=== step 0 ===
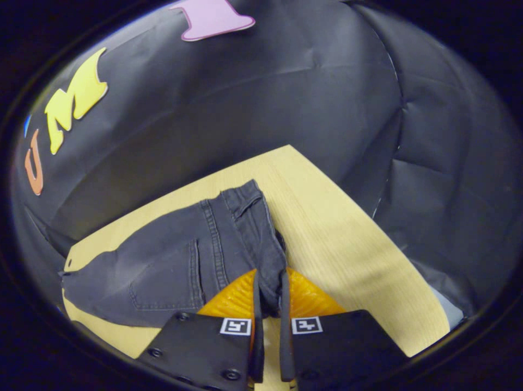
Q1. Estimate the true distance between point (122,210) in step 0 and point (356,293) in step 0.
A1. Close to 24.9 inches.

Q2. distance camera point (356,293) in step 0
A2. The camera is 4.4 inches from point (356,293) in step 0.

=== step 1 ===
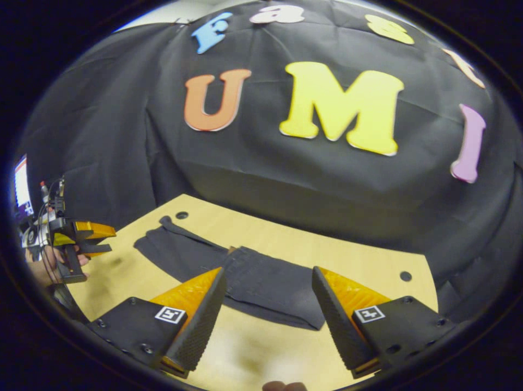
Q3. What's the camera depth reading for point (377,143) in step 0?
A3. 16.8 inches or so.

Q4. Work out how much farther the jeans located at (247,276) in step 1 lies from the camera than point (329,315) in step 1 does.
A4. The jeans located at (247,276) in step 1 sits 10.8 inches further back.

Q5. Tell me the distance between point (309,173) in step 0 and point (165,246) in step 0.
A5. About 10.7 inches.

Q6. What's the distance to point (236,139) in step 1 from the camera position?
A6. That's 23.2 inches.

